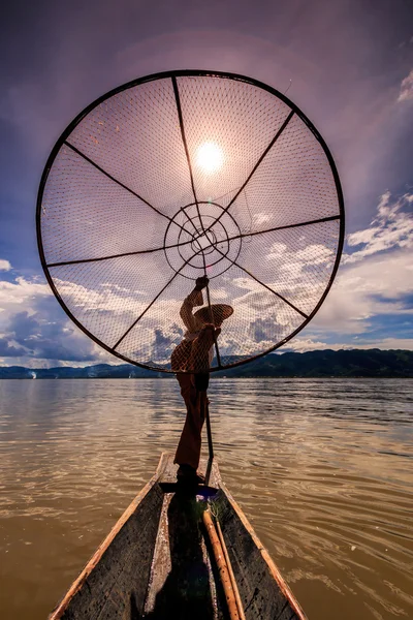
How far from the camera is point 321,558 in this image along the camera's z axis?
381 centimetres

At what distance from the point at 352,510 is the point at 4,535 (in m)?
5.29

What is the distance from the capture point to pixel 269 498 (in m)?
5.58

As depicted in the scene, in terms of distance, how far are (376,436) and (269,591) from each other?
10856 mm

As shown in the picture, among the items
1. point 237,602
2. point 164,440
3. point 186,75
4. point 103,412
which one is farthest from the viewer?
point 103,412

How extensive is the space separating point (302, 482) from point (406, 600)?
3307mm

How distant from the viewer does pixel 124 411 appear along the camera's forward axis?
19359 millimetres

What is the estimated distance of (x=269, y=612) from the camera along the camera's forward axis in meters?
1.96

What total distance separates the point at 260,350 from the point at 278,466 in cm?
519

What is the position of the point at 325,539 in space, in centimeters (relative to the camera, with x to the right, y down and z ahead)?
(164, 315, 423)

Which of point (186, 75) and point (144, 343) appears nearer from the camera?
point (186, 75)

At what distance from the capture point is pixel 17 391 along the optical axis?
177ft

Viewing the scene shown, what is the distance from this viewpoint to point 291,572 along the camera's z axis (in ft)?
11.7

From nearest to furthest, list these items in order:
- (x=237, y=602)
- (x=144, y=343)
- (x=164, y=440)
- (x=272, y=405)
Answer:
(x=237, y=602)
(x=144, y=343)
(x=164, y=440)
(x=272, y=405)

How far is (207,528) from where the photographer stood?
2.72m

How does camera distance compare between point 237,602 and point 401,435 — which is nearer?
point 237,602

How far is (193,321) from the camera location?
13.2 ft

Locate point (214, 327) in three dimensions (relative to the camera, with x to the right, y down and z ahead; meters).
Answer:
(0.09, 0.20, 3.56)

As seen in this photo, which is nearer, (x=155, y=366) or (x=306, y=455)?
(x=155, y=366)

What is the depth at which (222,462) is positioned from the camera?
779 cm

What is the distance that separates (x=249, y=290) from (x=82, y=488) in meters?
5.20

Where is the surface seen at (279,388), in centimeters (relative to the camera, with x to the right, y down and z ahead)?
(1194, 1279, 5062)

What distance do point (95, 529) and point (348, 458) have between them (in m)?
6.43
